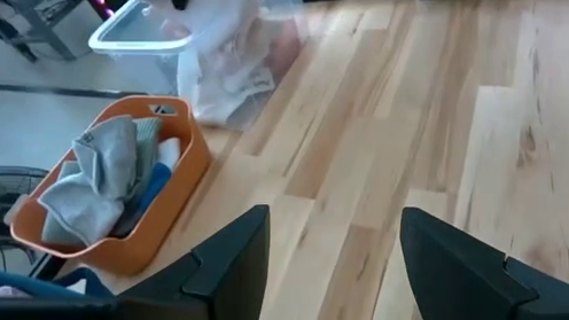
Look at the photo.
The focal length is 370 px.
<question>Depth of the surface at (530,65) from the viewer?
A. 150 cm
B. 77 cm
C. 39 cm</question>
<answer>C</answer>
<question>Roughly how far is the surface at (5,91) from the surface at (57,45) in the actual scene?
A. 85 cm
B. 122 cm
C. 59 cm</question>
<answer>C</answer>
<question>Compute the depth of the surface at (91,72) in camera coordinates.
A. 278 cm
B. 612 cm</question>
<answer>A</answer>
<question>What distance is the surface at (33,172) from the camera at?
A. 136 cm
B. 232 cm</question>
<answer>A</answer>
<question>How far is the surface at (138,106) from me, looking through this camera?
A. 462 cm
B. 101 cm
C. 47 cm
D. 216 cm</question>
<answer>C</answer>
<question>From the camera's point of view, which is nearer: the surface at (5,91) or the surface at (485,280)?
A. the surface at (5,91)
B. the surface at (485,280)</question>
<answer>B</answer>
